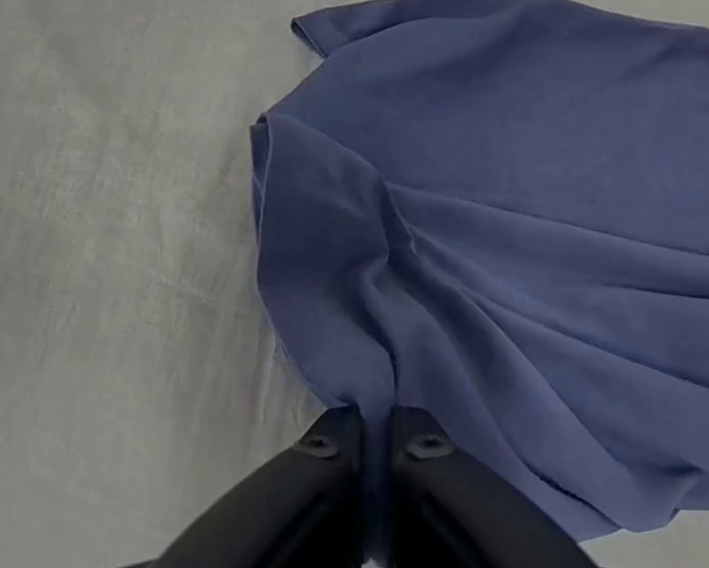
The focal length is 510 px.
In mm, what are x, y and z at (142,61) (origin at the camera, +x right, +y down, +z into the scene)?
(-113, -112, 231)

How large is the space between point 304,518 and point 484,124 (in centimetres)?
19.0

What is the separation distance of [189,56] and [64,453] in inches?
7.70

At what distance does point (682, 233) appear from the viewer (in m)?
0.208

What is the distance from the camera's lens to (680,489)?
16.5cm

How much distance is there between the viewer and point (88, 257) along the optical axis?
0.635 ft

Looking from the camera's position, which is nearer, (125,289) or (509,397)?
(509,397)

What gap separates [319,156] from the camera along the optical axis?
0.631ft

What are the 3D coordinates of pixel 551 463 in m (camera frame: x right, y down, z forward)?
(0.067, 0.064, 0.162)

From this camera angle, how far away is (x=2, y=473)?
159mm

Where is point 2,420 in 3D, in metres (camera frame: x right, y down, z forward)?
(-0.137, 0.059, 0.166)

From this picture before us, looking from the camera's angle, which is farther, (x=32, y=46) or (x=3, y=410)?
(x=32, y=46)

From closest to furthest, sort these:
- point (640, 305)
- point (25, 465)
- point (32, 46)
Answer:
1. point (25, 465)
2. point (640, 305)
3. point (32, 46)

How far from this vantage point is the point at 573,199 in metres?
0.208

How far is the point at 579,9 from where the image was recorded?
0.251 meters

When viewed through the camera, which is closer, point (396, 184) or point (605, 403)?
point (605, 403)

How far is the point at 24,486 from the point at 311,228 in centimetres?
14.9

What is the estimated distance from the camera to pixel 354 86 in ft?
0.701

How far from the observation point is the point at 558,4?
24.8cm

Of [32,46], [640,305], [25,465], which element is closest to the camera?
[25,465]

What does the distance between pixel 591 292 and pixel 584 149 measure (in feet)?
0.246

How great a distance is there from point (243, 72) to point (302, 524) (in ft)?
0.715

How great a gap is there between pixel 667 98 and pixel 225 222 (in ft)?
0.830
